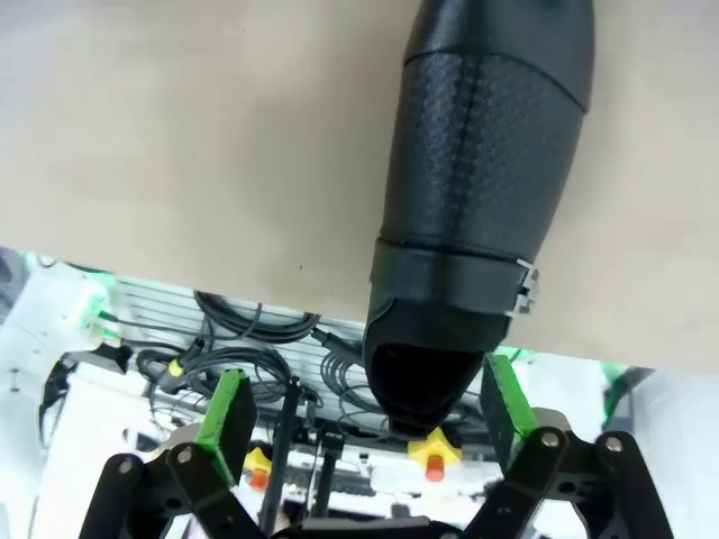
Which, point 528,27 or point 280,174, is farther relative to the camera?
point 280,174

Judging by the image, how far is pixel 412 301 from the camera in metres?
0.158

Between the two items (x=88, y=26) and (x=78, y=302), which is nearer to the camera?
(x=88, y=26)

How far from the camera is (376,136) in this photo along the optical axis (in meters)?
0.202

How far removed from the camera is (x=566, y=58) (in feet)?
0.401

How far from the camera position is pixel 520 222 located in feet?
0.491

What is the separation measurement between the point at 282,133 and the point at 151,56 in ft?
0.288

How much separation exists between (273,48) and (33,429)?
0.594 m

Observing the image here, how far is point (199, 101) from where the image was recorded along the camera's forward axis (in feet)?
0.644

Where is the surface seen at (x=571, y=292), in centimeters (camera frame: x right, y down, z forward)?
(14.9, 0.9, 26.2)

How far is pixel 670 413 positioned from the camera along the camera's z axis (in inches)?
55.45

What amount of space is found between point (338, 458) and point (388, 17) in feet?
2.629

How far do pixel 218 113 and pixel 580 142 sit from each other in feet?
0.636

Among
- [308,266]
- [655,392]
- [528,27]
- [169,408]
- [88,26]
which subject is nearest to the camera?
[528,27]

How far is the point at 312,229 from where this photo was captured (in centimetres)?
25.7

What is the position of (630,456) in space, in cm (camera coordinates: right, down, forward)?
(6.7, 4.4, 7.9)

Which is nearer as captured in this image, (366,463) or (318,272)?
(318,272)

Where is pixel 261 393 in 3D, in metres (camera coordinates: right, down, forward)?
(-0.188, 0.217, 0.739)

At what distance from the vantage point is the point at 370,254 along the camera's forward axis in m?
0.266

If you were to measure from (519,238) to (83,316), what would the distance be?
63.8cm

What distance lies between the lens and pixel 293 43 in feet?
0.553

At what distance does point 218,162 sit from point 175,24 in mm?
87

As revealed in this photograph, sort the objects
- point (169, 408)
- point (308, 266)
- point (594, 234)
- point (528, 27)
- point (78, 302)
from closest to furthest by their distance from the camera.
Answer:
point (528, 27), point (594, 234), point (308, 266), point (78, 302), point (169, 408)
